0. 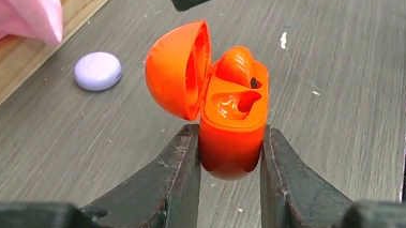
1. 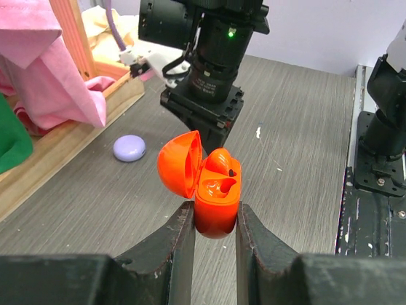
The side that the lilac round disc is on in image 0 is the left.
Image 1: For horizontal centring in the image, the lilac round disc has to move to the right.
